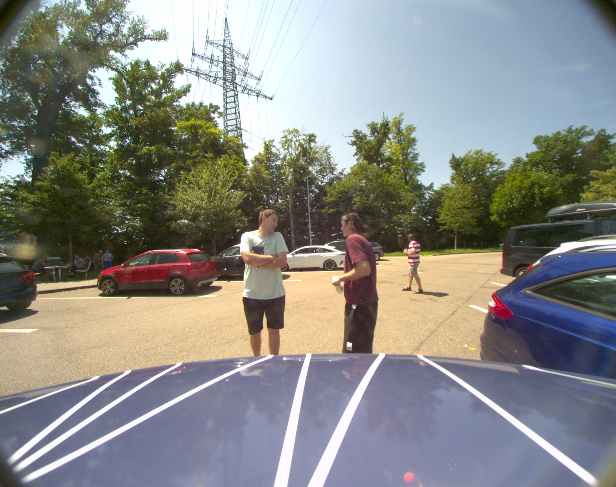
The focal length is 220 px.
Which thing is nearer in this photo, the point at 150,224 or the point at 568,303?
the point at 568,303

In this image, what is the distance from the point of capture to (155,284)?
687 centimetres

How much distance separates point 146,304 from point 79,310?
1.67m

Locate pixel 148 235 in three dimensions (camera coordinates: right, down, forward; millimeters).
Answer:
(-14281, -961, 19220)

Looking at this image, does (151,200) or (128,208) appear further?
(128,208)

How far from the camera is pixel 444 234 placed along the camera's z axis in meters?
34.4

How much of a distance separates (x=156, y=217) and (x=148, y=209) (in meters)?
1.15

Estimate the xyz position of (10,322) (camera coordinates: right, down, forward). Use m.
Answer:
(-7.22, 1.84, 5.23)

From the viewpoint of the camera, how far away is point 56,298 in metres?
7.63

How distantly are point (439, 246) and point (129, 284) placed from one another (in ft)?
124

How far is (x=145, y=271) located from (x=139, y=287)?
0.54m

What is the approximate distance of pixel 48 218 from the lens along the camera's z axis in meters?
11.6

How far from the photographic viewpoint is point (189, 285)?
6796 mm

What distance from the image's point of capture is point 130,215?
23.4 meters

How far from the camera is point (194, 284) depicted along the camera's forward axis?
22.8 ft

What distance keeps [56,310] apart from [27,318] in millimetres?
616

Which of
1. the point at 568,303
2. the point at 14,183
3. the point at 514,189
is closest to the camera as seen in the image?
the point at 568,303

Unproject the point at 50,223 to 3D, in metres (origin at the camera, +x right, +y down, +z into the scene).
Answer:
(-13.03, -1.11, 10.89)

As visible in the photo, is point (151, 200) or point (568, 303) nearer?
point (568, 303)

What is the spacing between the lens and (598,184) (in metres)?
14.6

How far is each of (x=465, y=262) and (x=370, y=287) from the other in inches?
645

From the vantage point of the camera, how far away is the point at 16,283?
5.25 meters

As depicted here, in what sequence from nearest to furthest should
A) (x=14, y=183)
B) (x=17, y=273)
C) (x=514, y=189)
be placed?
1. (x=17, y=273)
2. (x=14, y=183)
3. (x=514, y=189)
